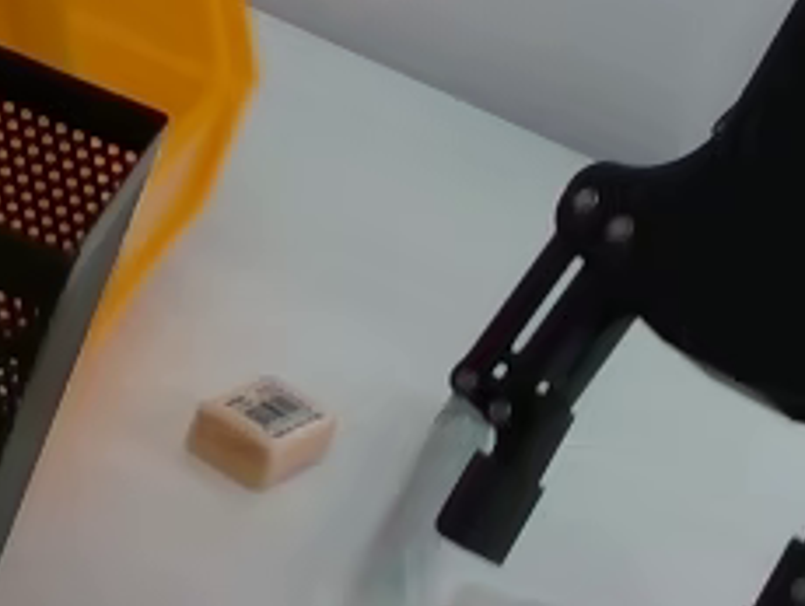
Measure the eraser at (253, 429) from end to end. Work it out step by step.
Physical size ≈ 3.2 cm
Edges: (201, 403), (317, 461)
Apparent size = √((317 − 201)² + (461 − 403)²) = 130 px
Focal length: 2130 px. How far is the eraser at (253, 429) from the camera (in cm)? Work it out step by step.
Depth = focal length × physical size / apparent size = 2130 × 3.2 / 130 = 52.4 cm
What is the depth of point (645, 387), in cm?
63.2
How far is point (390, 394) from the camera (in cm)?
56.4
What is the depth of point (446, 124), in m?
0.793
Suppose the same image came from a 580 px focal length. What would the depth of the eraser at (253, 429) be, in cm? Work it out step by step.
Depth = focal length × physical size / apparent size = 580 × 3.2 / 130 = 14.3 cm
